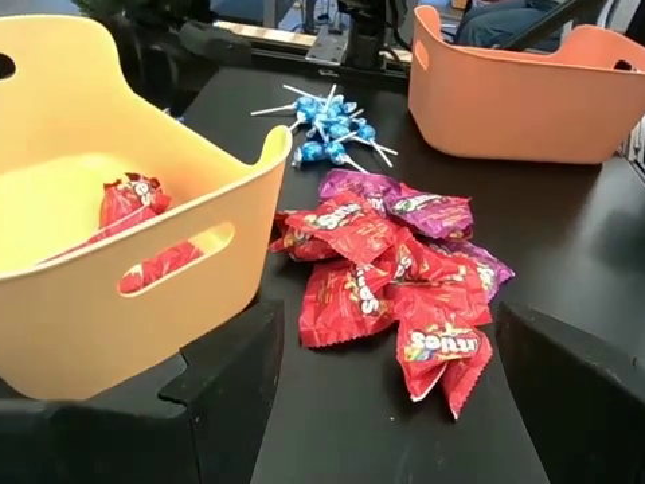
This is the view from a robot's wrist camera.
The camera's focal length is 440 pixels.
How long would a straight line from the surface at (55, 46) to the surface at (513, 117) be?
Options: 264 millimeters | 427 millimeters
427 millimeters
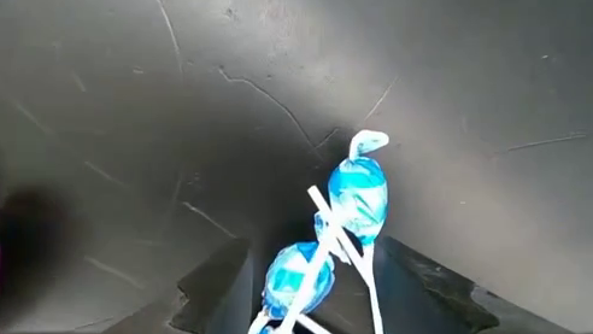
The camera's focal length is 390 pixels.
How long would a straight line from the surface at (487, 214) to the surface at (164, 312) be?
Options: 232 millimeters | 56 millimeters | 114 millimeters | 471 millimeters
114 millimeters
